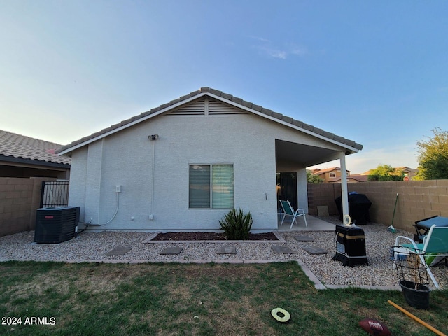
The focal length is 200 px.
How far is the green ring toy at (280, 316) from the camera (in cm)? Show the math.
Endpoints: (271, 315), (290, 315)
Real span ≈ 24.2 cm
Span in pixels = 290 − 271 = 19 px
Distance from the camera = focal length × real span ÷ span in pixels = 200 × 24.2 ÷ 19 = 254.7 cm
